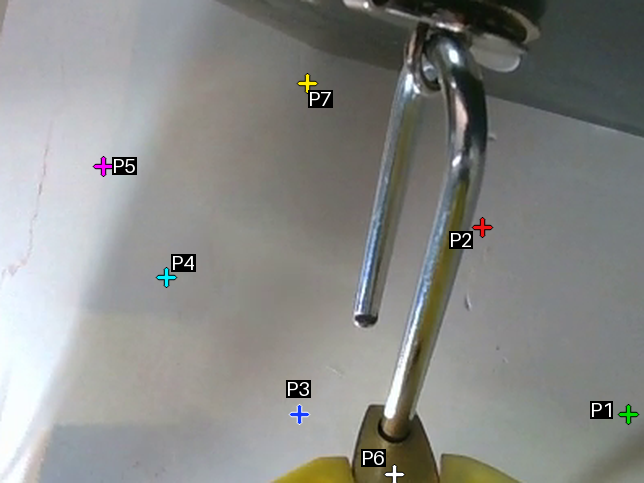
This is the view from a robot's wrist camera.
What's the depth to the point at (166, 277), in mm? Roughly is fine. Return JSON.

{"result_mm": 245}

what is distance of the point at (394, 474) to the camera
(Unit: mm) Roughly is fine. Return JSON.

{"result_mm": 82}

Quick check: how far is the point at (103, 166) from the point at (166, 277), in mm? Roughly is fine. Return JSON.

{"result_mm": 100}

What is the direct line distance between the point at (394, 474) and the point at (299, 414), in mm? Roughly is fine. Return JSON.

{"result_mm": 92}

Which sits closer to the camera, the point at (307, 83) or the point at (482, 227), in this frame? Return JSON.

{"result": "point at (482, 227)"}

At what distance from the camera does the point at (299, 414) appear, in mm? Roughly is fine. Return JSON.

{"result_mm": 171}

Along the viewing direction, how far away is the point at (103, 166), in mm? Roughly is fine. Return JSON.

{"result_mm": 318}

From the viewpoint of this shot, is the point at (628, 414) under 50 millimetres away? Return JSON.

{"result": false}

